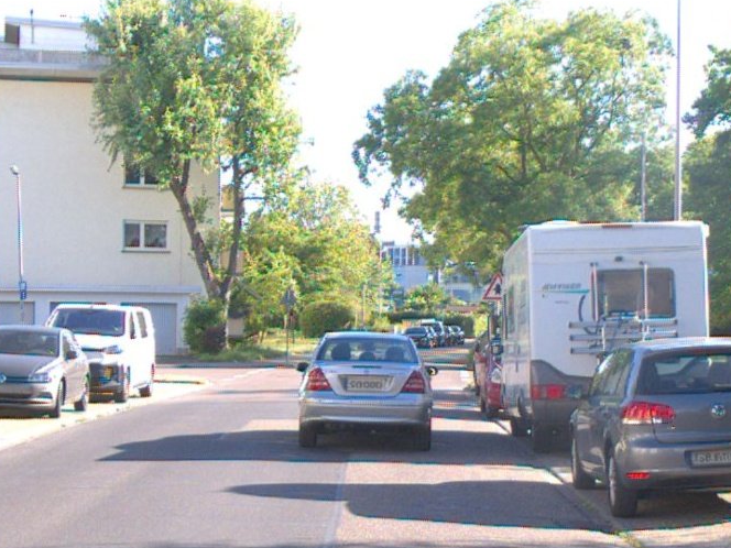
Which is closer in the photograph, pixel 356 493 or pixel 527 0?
pixel 356 493

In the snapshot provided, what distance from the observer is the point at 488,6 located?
242 feet

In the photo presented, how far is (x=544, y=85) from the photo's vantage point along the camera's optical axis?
225 feet

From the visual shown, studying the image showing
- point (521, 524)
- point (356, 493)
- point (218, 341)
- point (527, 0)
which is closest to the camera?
point (521, 524)

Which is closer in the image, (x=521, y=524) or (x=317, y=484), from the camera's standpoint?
(x=521, y=524)

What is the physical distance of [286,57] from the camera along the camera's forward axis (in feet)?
254

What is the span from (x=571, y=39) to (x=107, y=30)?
19124 millimetres

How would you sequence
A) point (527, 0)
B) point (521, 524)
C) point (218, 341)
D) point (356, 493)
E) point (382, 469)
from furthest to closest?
point (527, 0)
point (218, 341)
point (382, 469)
point (356, 493)
point (521, 524)

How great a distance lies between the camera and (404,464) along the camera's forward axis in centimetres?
2007

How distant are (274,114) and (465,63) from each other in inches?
389

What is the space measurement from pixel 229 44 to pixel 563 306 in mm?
54987

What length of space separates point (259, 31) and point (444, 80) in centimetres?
929

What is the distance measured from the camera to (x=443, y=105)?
7162 cm

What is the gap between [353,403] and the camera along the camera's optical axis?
21.3 m

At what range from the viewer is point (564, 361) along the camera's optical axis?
21755mm

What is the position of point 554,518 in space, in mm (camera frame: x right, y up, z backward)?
(1623, -2006, -15211)

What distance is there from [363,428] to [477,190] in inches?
1953

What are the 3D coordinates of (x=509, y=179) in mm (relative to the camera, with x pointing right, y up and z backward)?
(5973, 3713, -74136)

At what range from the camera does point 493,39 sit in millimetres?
70456

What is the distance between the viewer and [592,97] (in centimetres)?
7246

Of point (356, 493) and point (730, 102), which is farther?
point (730, 102)

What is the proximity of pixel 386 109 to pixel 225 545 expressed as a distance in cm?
5615

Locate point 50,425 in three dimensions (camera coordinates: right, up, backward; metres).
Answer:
(-4.80, -2.20, -27.06)
